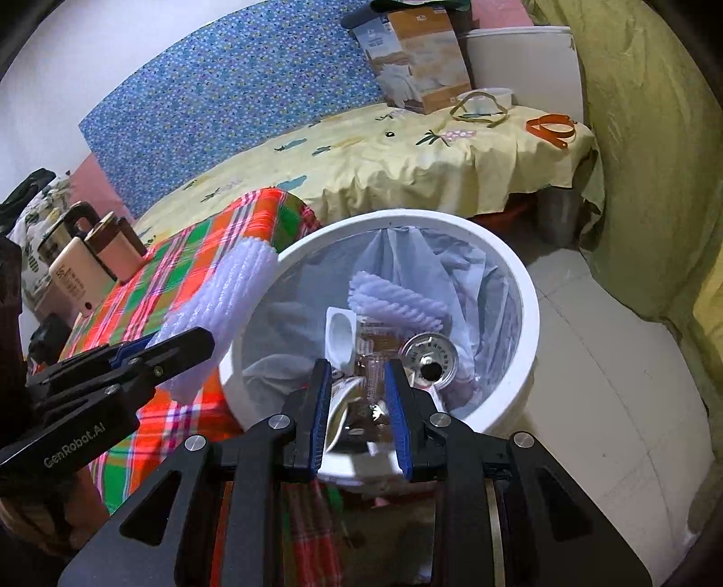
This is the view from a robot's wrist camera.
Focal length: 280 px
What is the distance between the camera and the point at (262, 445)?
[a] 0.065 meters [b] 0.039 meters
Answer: a
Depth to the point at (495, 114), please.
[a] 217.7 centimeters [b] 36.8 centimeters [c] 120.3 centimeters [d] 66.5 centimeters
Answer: d
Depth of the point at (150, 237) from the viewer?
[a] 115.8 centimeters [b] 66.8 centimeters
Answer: b
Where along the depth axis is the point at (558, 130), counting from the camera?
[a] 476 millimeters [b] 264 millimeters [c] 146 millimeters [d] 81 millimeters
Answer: a
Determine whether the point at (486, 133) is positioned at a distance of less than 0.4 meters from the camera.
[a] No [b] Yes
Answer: a
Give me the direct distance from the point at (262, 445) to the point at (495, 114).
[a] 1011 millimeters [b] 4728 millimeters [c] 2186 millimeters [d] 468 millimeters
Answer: a
